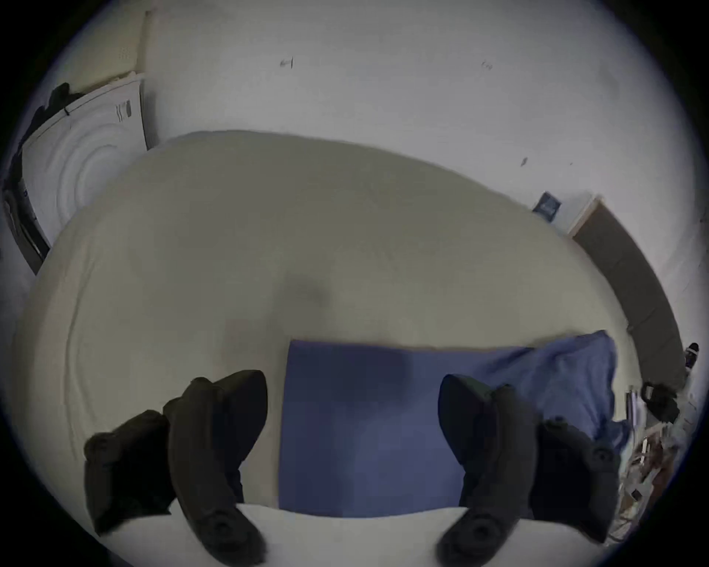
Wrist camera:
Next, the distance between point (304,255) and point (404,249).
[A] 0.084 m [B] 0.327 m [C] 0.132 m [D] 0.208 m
C
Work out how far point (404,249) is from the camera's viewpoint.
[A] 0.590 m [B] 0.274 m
B
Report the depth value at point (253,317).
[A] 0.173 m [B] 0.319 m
A
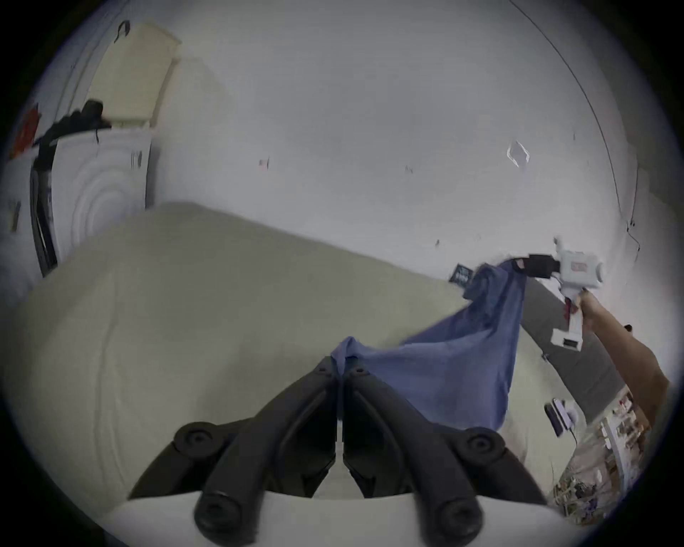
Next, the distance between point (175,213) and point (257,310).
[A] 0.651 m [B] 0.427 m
A
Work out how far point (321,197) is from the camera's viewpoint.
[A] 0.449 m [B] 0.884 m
B
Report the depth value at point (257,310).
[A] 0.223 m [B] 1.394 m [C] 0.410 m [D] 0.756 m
C
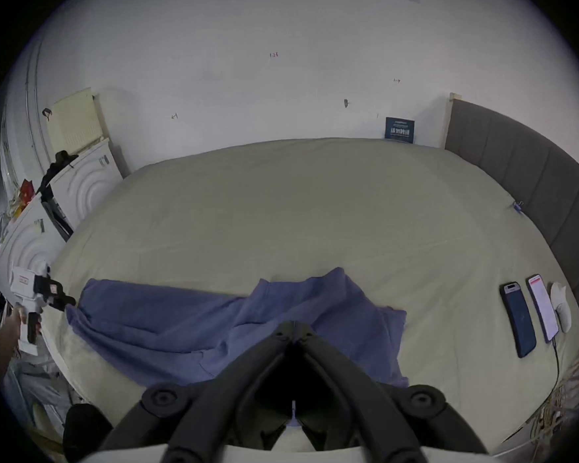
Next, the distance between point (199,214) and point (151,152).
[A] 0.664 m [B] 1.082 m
B
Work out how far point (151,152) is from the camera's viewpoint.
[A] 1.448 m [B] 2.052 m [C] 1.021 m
C
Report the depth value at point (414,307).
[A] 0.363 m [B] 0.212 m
B
